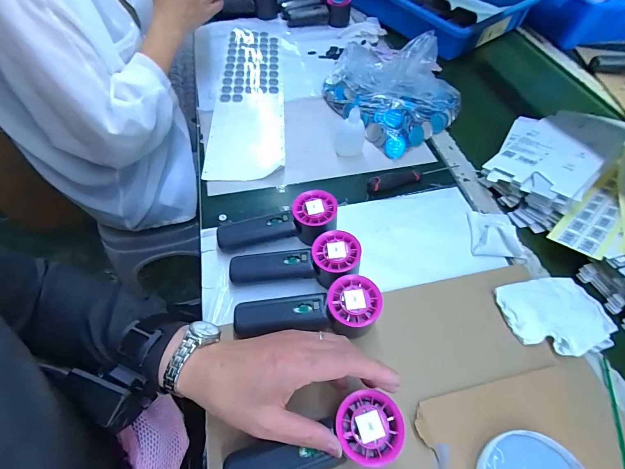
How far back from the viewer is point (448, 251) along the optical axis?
444 mm

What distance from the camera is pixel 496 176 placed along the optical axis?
1.609 feet

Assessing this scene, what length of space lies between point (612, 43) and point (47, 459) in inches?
52.16

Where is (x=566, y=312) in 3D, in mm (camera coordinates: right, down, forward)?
(299, 92, 384)

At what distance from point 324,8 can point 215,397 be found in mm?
877

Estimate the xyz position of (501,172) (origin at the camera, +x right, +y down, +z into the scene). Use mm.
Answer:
(284, -93, 490)

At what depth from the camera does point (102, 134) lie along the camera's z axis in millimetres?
479

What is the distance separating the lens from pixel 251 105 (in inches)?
24.87

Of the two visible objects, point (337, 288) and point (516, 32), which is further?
point (516, 32)

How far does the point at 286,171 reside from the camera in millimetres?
519

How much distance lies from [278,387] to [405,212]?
324 mm

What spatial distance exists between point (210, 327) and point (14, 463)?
0.494ft

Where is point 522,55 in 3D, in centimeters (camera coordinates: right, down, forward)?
(55.1, -47.0, 85.7)

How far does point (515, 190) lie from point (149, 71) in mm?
593

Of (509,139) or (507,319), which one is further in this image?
(509,139)

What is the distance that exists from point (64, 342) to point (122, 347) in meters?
0.062

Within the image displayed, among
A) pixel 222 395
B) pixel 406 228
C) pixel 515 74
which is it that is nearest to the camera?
pixel 222 395

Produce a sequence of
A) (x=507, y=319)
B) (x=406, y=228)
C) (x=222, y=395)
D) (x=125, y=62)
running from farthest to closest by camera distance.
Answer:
(x=125, y=62) → (x=406, y=228) → (x=507, y=319) → (x=222, y=395)

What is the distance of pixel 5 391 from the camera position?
0.583 ft

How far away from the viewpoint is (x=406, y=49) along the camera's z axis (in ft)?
2.081

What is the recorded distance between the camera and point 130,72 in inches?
19.89

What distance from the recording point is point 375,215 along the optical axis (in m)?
0.480

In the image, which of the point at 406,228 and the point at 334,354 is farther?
the point at 406,228
